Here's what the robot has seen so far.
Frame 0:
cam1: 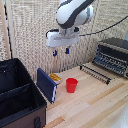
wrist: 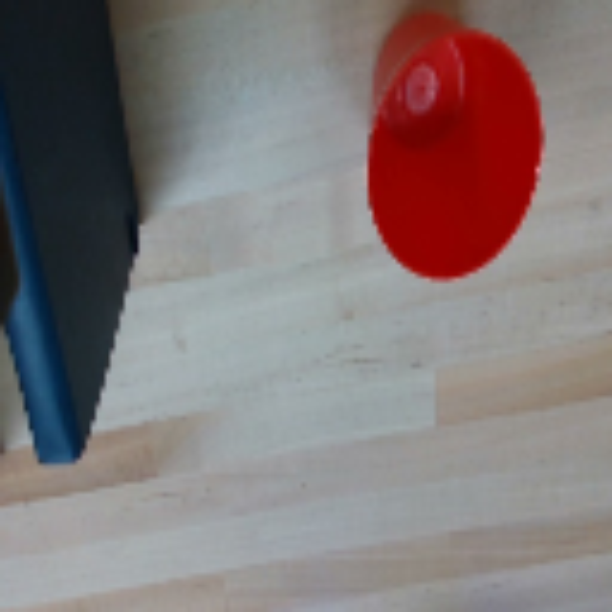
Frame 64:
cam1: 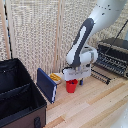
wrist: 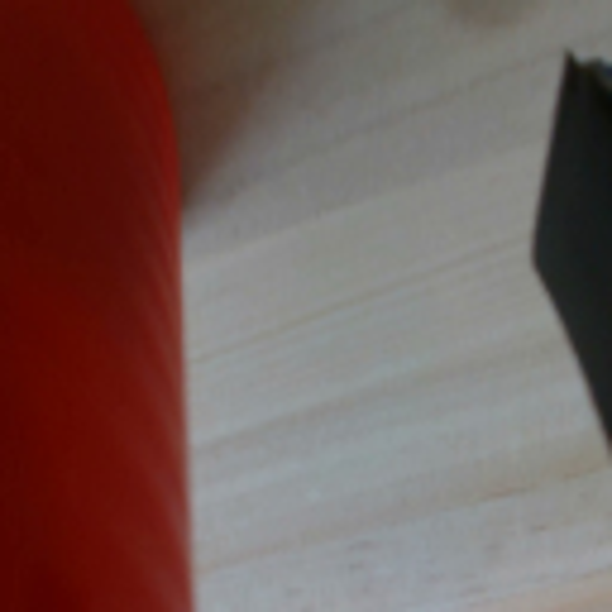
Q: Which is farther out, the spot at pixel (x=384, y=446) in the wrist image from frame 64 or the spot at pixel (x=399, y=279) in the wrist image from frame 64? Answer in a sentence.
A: Of the spot at pixel (x=384, y=446) in the wrist image from frame 64 and the spot at pixel (x=399, y=279) in the wrist image from frame 64, the one farther from the camera is the spot at pixel (x=384, y=446) in the wrist image from frame 64.
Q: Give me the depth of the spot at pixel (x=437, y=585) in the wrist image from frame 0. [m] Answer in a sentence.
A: From the lens, the spot at pixel (x=437, y=585) in the wrist image from frame 0 is about 0.462 m away.
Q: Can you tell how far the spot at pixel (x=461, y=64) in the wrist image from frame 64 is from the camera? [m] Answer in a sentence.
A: Relative to the camera, the spot at pixel (x=461, y=64) in the wrist image from frame 64 sits at a depth of 0.091 m.
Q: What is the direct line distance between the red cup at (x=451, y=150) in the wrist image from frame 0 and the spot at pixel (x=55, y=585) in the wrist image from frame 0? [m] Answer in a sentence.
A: A straight line from the red cup at (x=451, y=150) in the wrist image from frame 0 to the spot at pixel (x=55, y=585) in the wrist image from frame 0 would be 0.374 m long.
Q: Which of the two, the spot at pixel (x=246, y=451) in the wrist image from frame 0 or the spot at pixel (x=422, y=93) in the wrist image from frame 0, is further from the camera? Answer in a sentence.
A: Ranking the spot at pixel (x=246, y=451) in the wrist image from frame 0 and the spot at pixel (x=422, y=93) in the wrist image from frame 0 by depth, the farther comes out as the spot at pixel (x=246, y=451) in the wrist image from frame 0.
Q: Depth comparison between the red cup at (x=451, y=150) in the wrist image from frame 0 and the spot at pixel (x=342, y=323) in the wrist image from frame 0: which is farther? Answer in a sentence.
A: Given the red cup at (x=451, y=150) in the wrist image from frame 0 and the spot at pixel (x=342, y=323) in the wrist image from frame 0, the farther one from the lens is the spot at pixel (x=342, y=323) in the wrist image from frame 0.
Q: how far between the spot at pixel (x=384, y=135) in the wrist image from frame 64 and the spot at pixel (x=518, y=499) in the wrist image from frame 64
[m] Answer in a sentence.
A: In the real scene, the spot at pixel (x=384, y=135) in the wrist image from frame 64 and the spot at pixel (x=518, y=499) in the wrist image from frame 64 are separated by 0.086 m, point to point.
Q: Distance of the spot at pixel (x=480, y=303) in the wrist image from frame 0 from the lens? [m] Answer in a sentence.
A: Along the camera's viewing axis, the spot at pixel (x=480, y=303) in the wrist image from frame 0 is 0.373 m out.
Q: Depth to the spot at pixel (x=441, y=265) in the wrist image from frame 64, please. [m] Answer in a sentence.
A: The depth at the spot at pixel (x=441, y=265) in the wrist image from frame 64 is 0.110 m.
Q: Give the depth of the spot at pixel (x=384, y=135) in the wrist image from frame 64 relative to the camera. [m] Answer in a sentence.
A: By my estimate, the spot at pixel (x=384, y=135) in the wrist image from frame 64 is 0.097 m from the camera.
